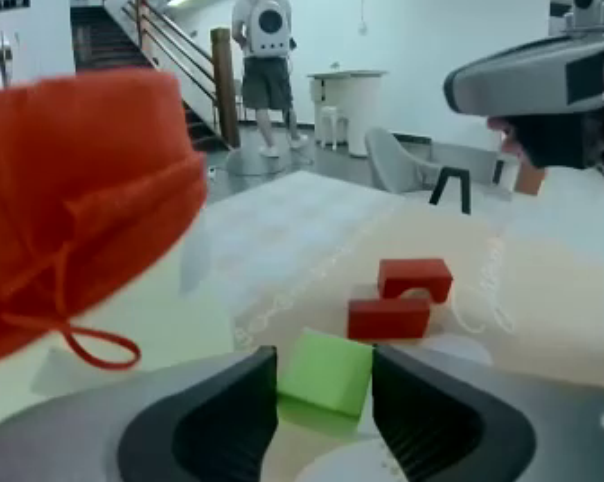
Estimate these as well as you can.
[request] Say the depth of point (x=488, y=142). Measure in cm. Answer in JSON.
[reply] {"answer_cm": 235.0}
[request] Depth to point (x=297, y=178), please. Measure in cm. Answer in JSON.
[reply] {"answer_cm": 52.8}
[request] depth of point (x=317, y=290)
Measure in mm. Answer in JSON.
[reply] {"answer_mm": 261}
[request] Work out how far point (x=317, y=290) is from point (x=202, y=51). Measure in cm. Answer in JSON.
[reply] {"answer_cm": 337.3}
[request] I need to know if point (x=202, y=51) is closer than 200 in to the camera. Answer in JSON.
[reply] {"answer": true}
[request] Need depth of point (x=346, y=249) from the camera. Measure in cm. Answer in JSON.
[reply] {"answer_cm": 31.7}
